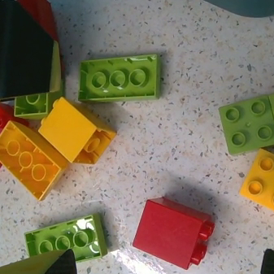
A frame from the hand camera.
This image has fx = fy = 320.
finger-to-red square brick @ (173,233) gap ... 10 cm
